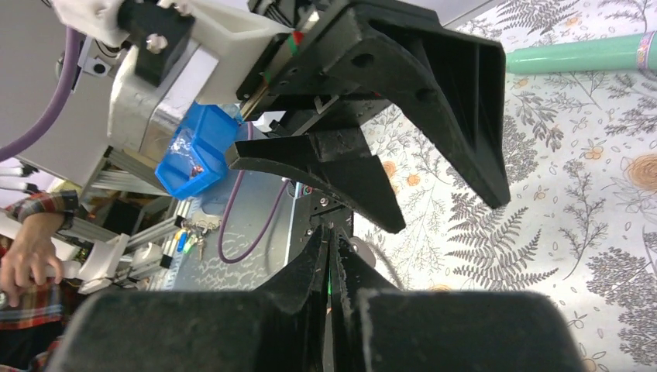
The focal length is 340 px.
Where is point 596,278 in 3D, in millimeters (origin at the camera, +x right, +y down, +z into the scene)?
(235, 79, 294)

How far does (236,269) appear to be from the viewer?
615 mm

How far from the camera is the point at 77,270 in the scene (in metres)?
0.894

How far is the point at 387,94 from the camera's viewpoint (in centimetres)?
13.4

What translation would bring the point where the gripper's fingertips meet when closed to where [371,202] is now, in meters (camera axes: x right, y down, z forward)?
(0.027, -0.010, 0.070)

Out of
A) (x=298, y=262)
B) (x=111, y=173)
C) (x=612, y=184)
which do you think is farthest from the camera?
(x=111, y=173)

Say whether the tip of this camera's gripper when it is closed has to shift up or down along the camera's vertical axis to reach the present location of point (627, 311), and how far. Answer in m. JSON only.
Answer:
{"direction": "down", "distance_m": 0.081}

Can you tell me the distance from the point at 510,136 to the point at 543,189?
0.281 feet

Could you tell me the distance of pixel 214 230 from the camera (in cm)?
73.3

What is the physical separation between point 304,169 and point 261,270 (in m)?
0.415

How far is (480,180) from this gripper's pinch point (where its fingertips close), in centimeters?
7.3

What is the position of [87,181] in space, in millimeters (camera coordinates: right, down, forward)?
(-1487, -49, 2022)

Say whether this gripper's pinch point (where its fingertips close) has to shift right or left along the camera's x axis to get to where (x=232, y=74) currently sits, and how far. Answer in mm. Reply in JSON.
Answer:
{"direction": "left", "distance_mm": 43}

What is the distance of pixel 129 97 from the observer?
0.369 ft

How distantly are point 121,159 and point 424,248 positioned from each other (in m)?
2.355

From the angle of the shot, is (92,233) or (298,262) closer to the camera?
(298,262)

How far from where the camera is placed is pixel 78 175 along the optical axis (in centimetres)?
201.5

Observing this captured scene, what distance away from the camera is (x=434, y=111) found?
0.451ft

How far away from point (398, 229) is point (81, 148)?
94.97 inches

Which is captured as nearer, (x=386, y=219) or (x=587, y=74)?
(x=386, y=219)

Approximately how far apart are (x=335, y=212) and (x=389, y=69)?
0.420 meters

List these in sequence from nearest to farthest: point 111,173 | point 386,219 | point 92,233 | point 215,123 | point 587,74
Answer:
point 386,219 < point 587,74 < point 215,123 < point 92,233 < point 111,173

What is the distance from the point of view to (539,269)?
32.4 cm

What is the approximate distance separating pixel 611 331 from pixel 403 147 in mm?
329

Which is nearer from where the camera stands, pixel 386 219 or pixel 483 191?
pixel 483 191

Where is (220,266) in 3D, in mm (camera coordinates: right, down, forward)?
(-217, 150, 651)

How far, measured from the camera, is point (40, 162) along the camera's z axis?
188.3cm
